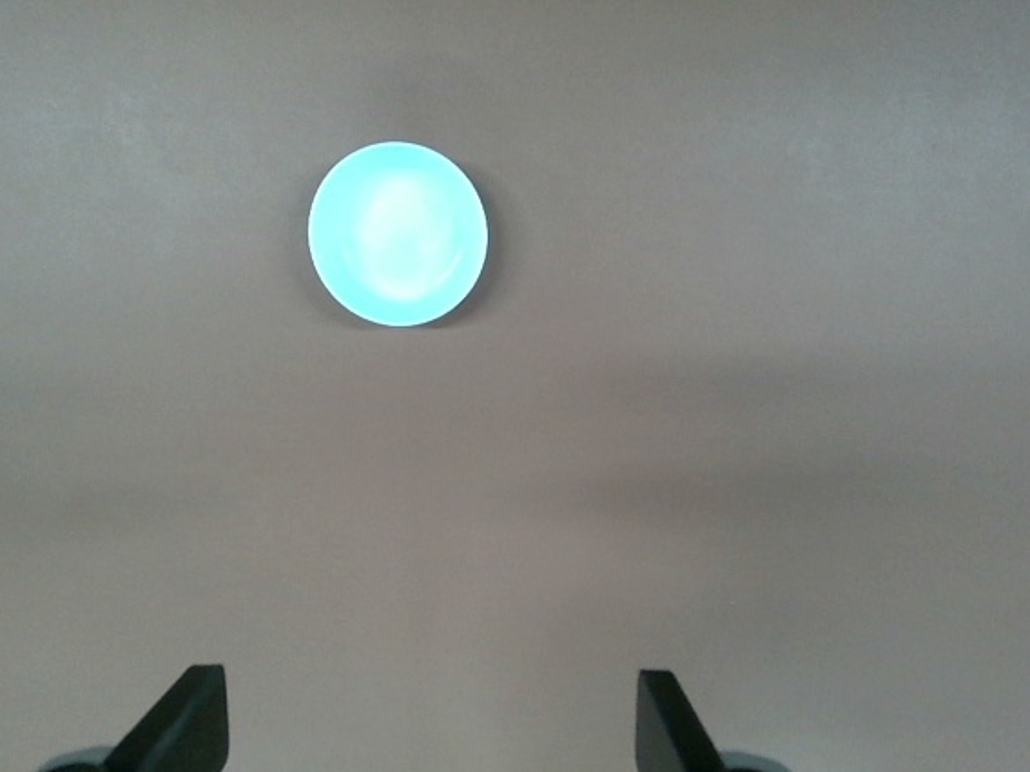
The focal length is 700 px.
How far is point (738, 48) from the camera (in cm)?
48.8
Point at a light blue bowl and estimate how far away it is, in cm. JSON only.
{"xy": [398, 229], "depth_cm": 50.8}
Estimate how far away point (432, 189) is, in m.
0.498
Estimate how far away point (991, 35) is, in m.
0.491
